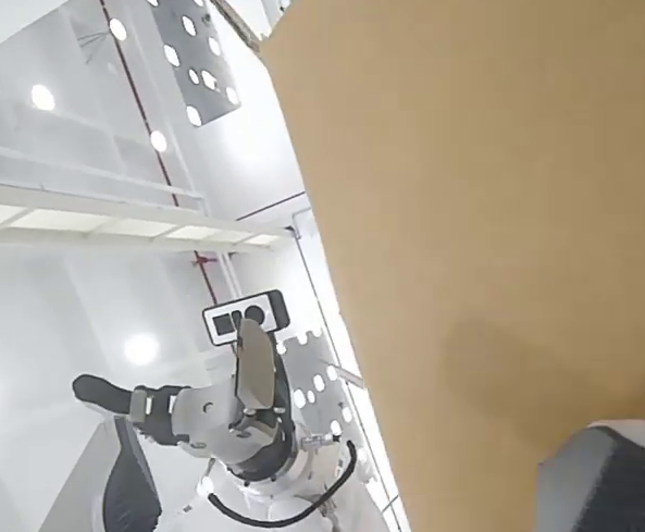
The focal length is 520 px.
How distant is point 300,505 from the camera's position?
0.486m

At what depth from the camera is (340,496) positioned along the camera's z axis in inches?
19.83

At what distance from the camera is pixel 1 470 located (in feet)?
12.862

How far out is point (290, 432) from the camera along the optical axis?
454 mm

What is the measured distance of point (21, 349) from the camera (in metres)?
4.468

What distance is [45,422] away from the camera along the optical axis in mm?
4357

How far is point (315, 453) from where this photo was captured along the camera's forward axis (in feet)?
1.567
